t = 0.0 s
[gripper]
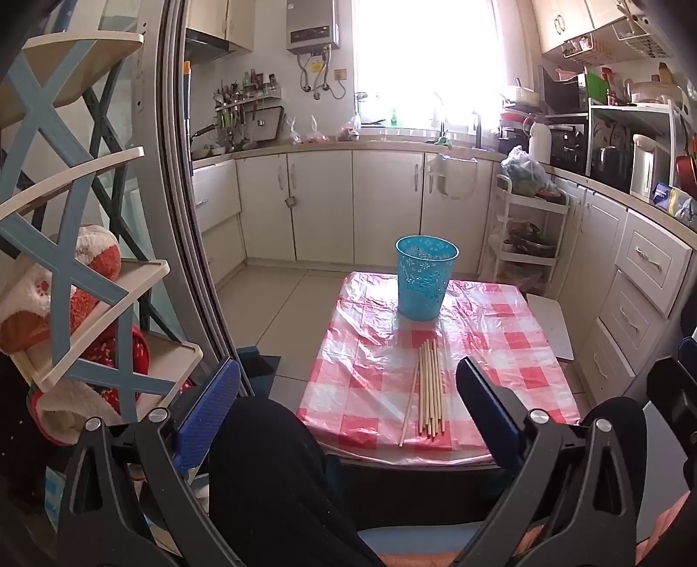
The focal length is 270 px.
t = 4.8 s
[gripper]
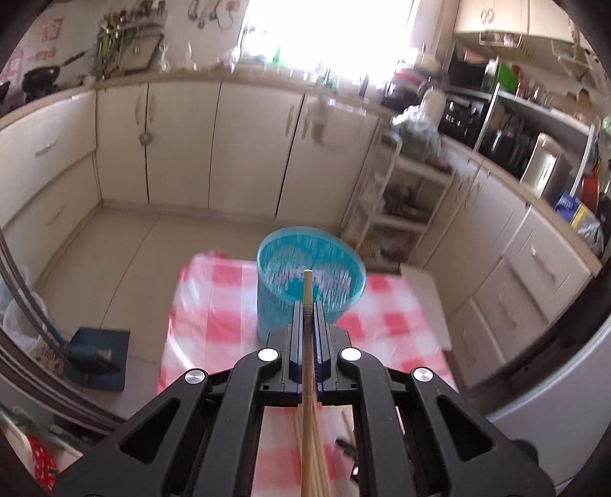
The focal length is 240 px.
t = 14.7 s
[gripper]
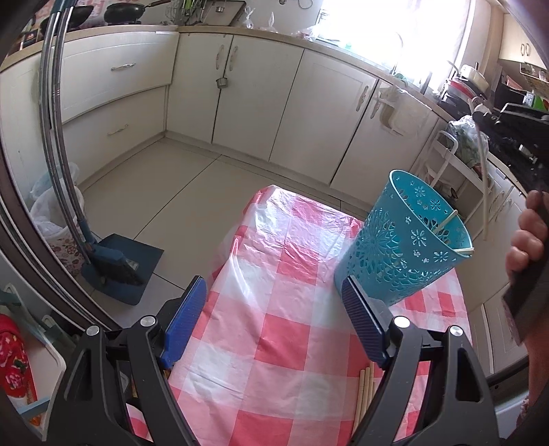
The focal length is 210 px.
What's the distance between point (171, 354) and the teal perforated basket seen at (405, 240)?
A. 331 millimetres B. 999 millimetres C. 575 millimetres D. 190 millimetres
D.
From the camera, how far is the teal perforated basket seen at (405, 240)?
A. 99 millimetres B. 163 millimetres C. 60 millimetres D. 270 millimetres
B.
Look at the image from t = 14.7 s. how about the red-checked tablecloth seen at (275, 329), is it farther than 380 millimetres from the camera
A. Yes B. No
B.
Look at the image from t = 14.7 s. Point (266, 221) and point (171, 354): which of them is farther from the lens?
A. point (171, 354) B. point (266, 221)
B.
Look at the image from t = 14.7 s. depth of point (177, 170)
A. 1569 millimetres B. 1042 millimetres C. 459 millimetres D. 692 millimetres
B.
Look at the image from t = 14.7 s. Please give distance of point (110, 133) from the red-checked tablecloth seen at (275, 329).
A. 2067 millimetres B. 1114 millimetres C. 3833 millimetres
B.
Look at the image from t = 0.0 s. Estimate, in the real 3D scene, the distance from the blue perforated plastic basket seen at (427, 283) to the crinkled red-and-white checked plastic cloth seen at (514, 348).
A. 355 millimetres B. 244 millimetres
B.
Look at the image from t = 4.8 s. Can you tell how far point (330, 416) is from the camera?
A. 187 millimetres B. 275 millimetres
B.
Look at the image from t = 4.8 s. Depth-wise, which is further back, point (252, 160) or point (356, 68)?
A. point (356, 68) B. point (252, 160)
A.
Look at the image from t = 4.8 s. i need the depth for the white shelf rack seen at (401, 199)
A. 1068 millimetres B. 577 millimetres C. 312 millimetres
A.
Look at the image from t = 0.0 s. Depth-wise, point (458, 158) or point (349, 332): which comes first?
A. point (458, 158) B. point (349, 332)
B.
